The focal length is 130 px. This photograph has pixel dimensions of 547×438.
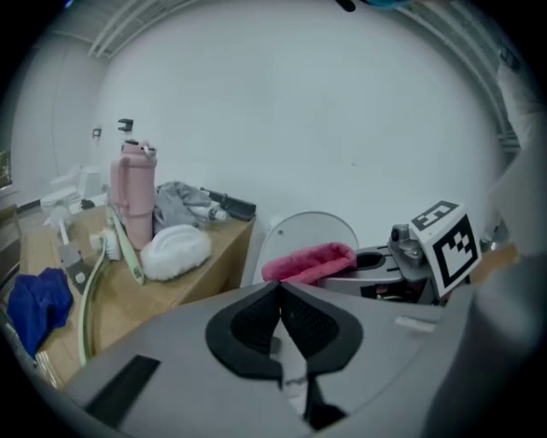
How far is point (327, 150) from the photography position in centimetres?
53.5

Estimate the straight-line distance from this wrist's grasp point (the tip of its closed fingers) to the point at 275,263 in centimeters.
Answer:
7.6

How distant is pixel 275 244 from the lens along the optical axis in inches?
17.15

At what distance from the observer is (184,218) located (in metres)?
0.390

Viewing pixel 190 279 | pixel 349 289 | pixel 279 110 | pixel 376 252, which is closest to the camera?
pixel 349 289

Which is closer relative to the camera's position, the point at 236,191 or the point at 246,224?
the point at 246,224

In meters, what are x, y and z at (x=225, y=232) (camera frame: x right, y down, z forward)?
(-0.183, 0.053, 0.463)

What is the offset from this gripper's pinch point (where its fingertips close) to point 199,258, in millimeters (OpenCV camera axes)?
(-181, 41, 157)

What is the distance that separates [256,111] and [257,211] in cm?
51.2

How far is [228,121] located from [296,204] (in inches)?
22.13

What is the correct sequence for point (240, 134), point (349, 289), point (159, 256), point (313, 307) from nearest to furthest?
point (313, 307), point (349, 289), point (159, 256), point (240, 134)

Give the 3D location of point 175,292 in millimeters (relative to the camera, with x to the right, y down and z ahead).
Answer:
(-193, 148, 195)

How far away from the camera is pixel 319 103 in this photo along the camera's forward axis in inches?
18.55

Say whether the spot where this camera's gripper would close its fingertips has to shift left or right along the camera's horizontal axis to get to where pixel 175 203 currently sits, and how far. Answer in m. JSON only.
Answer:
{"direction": "left", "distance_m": 0.366}

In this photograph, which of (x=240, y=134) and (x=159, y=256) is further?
(x=240, y=134)

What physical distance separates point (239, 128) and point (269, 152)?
0.204 m

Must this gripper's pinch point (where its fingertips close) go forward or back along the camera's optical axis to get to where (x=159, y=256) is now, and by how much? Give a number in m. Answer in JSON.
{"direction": "forward", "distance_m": 0.088}

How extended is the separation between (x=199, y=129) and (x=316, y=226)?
0.790m

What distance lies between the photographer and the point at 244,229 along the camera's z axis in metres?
0.528

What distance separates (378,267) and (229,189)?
68.2cm

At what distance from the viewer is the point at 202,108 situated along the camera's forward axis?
0.543 metres

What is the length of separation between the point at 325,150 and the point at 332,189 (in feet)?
0.622

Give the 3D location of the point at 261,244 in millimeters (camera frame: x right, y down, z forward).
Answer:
(-74, 150, 724)

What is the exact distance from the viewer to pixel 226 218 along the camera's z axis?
515 mm

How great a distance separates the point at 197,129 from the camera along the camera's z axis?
0.585m

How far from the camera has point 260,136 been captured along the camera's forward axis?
1.836ft
